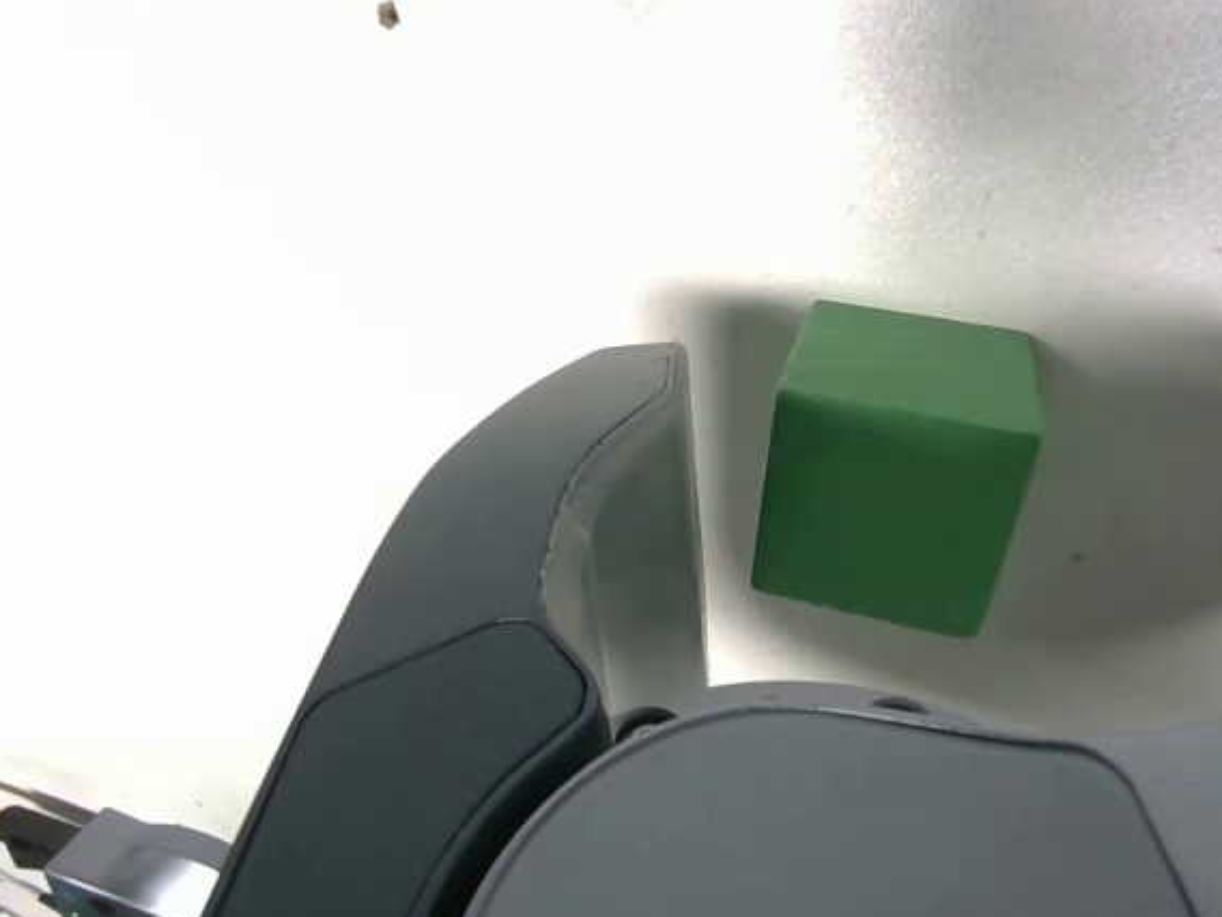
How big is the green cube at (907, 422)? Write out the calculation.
Physical size ≈ 5.4 cm
Opposite edges: (869, 616), (929, 318)
Apparent size = √((929 − 869)² + (616 − 318)²) = 304 px
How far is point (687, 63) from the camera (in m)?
0.146
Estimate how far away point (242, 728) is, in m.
0.294
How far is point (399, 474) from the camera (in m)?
0.213
